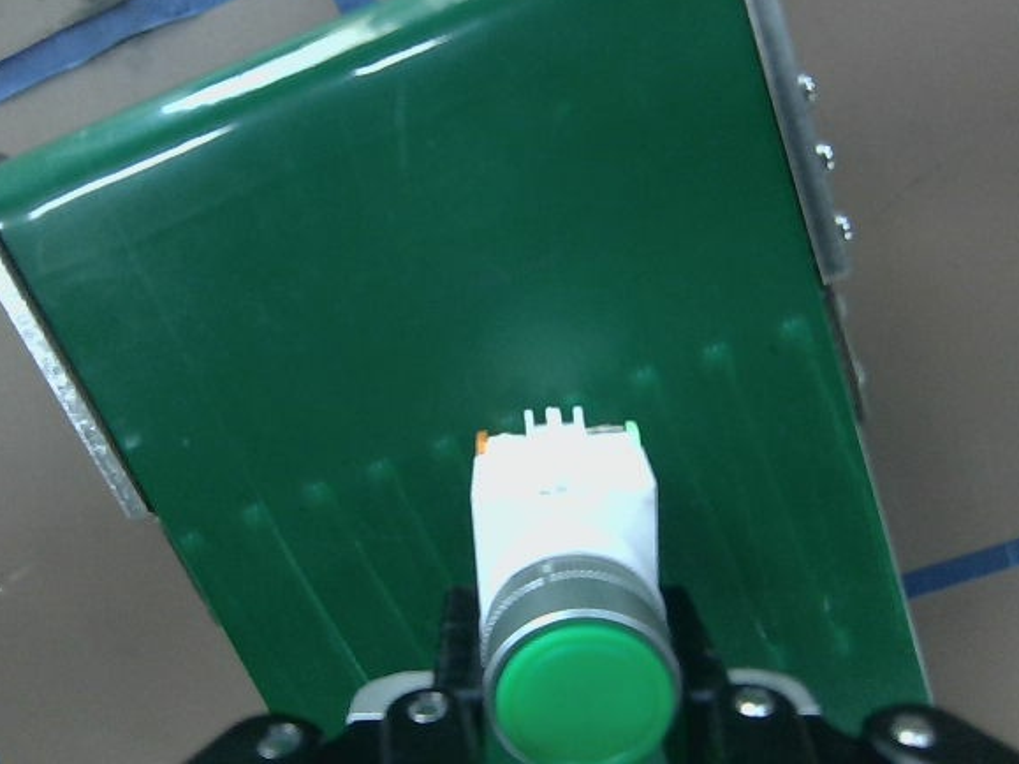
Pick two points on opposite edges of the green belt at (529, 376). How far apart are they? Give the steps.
Physical size ≈ 15.4 cm
Opposite edges: (121, 493), (828, 291)
Apparent size = sqrt((828 - 121)^2 + (493 - 291)^2) = 735 px
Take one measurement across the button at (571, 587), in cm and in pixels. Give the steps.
Physical size ≈ 3.0 cm
Opposite edges: (478, 597), (657, 578)
Apparent size = sqrt((657 - 478)^2 + (597 - 578)^2) = 180 px
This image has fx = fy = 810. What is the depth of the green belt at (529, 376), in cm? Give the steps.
Distance from the camera = focal length * physical size / apparent size = 810 * 15.4 / 735 = 17.0 cm
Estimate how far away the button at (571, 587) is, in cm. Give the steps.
Distance from the camera = focal length * physical size / apparent size = 810 * 3.0 / 180 = 13.5 cm
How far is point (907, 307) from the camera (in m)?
0.231
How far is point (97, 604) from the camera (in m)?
0.274
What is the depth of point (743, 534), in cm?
17.7
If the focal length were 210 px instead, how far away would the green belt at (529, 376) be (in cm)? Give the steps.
Distance from the camera = focal length * physical size / apparent size = 210 * 15.4 / 735 = 4.4 cm
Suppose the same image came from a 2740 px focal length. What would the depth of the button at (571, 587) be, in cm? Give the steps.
Distance from the camera = focal length * physical size / apparent size = 2740 * 3.0 / 180 = 45.7 cm
